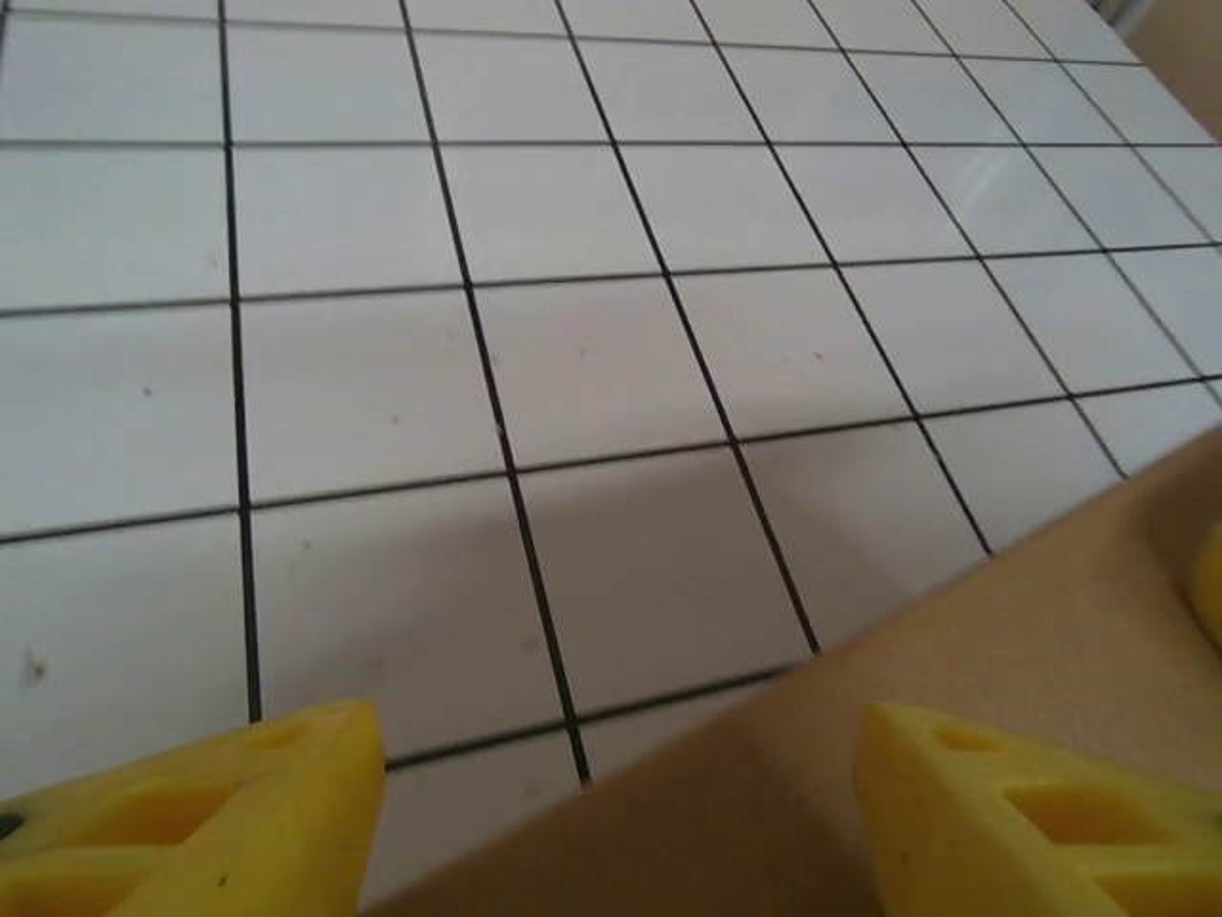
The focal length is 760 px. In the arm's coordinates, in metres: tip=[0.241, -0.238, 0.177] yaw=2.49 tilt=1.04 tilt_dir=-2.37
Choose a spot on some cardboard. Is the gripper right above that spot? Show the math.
Cardboard: at (1072, 644)
Spot straight below the gripper: (606, 748)
Offset right in the picture ~ 0.079 m
Offset up in the picture ~ 0.020 m
Picture right, in the arm's axes = (cos(yaw), sin(yaw)) = (cos(2.49), sin(2.49)) = (-0.795, 0.606)
Picture up, in the arm's axes = (-sin(yaw), cos(yaw)) = (-0.606, -0.795)
Move = offset right * picture right + offset up * picture up = 0.079 * (-0.795, 0.606) + 0.020 * (-0.606, -0.795) = (-0.075, 0.032) m
Goal = tip + move = (0.241, -0.238) + (-0.075, 0.032) = (0.166, -0.206) m
Length of the move = sqrt((-0.075)**2 + 0.032**2) = 0.082 m
Lined up (within 0.02 m)? 0.082 >= 0.02, so no
